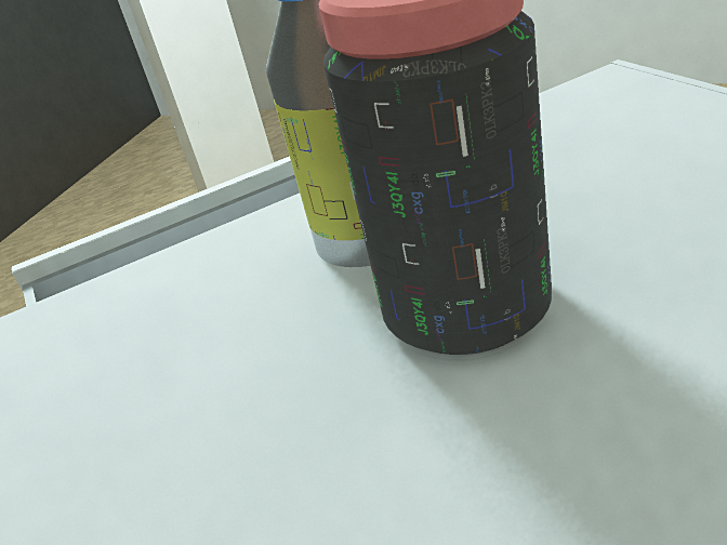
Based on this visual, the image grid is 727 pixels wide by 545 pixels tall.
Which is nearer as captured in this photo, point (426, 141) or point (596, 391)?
point (426, 141)

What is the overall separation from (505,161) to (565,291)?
8.6cm

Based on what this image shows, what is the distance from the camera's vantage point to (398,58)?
0.211 m

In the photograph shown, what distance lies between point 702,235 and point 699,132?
0.100 meters

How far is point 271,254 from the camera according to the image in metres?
0.364

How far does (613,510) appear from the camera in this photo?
20.8cm

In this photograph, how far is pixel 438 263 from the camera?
24.5 cm

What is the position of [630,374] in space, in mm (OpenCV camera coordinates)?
(92, 35, 249)

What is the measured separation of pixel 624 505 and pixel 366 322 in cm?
12.9

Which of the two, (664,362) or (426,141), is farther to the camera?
(664,362)

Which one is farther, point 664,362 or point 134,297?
point 134,297

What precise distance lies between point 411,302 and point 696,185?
0.168m

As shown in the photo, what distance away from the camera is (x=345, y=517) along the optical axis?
224 mm

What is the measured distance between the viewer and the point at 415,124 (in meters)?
0.217

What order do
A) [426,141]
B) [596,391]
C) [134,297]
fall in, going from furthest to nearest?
[134,297] → [596,391] → [426,141]

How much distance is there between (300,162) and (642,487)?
0.620ft

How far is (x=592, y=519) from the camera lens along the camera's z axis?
0.207 meters

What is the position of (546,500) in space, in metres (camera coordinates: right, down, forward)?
(0.055, 0.068, 0.215)

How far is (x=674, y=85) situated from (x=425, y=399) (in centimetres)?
28.7

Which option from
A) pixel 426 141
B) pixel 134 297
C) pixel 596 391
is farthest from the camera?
pixel 134 297

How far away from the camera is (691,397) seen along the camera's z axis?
0.236m

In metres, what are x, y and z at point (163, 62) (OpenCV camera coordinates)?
(-0.599, -0.632, 2.185)

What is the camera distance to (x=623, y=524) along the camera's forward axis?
0.667ft
